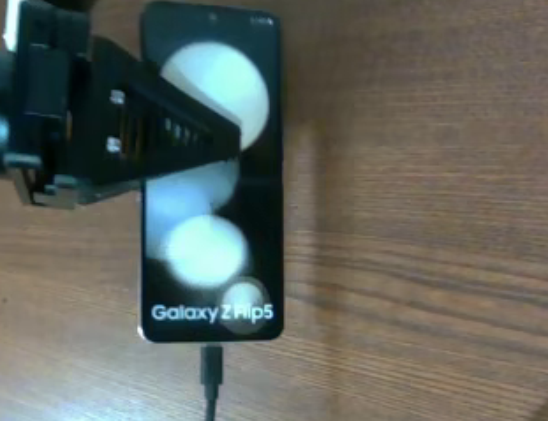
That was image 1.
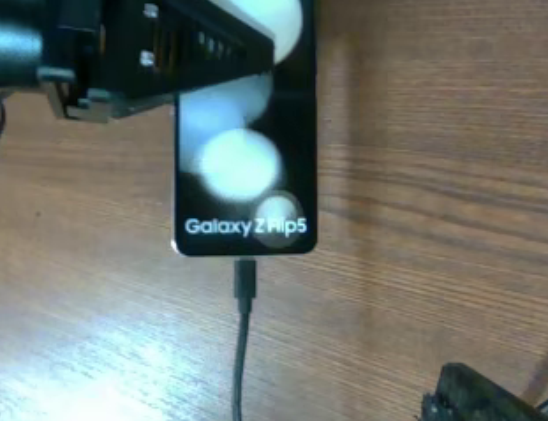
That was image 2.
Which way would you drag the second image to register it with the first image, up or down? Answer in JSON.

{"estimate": "down"}

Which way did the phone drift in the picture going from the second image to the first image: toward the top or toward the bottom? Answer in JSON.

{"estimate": "toward the bottom"}

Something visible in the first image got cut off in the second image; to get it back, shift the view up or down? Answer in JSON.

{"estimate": "up"}

